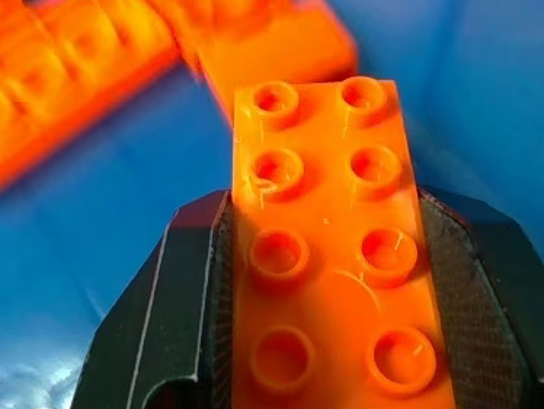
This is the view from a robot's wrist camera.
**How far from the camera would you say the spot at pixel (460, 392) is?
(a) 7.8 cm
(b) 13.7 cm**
(a) 7.8 cm

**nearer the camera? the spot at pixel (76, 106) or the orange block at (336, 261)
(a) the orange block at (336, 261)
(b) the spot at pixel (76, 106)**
(a) the orange block at (336, 261)

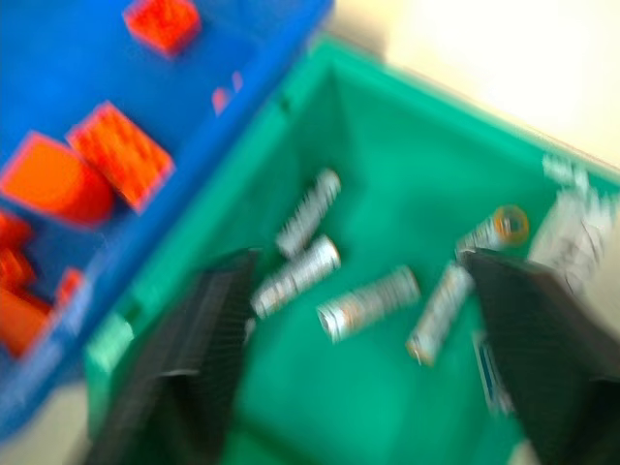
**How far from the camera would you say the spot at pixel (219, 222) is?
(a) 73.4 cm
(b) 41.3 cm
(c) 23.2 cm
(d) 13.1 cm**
(d) 13.1 cm

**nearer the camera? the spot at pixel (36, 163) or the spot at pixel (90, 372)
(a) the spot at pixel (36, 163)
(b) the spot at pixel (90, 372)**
(b) the spot at pixel (90, 372)

